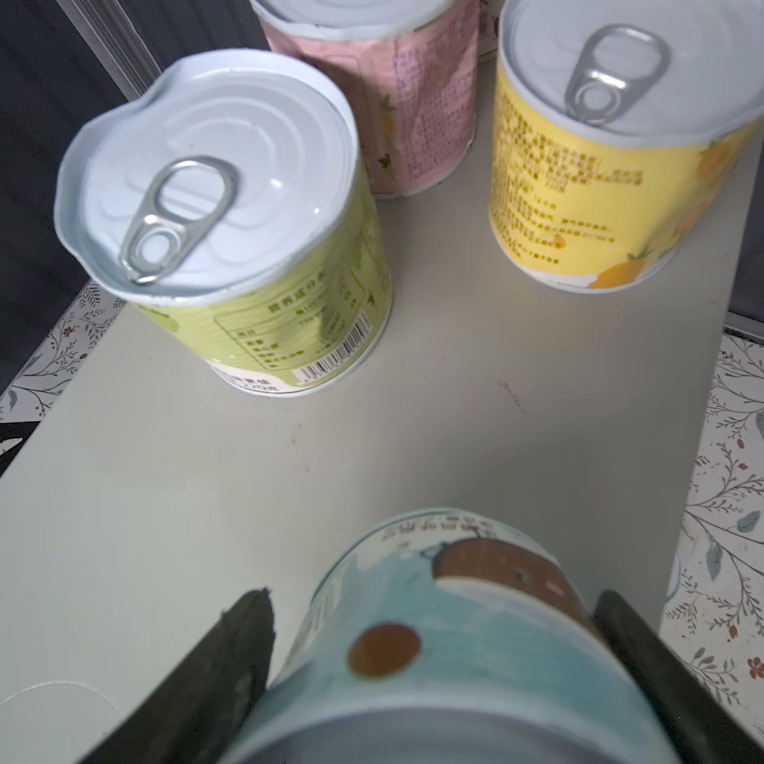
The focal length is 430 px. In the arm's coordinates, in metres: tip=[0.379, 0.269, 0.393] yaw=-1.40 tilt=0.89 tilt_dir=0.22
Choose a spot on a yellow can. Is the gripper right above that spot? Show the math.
Yellow can: at (605, 198)
Going straight down, the gripper lands at: (428, 616)
Error right in the image ≈ 0.050 m
Error up in the image ≈ 0.096 m
Image right, in the arm's axes = (cos(yaw), sin(yaw)) = (cos(-1.40), sin(-1.40)) = (0.170, -0.985)
Image up, in the arm's axes = (-sin(yaw), cos(yaw)) = (0.985, 0.170)
Move = error right × image right + error up × image up = 0.050 × (0.170, -0.985) + 0.096 × (0.985, 0.170) = (0.103, -0.033) m
Goal = tip + move = (0.379, 0.269) + (0.103, -0.033) = (0.482, 0.236) m
Length of the move = √(0.103² + (-0.033)²) = 0.108 m
Lined up (within 0.02 m)? 0.108 ≥ 0.02, so no
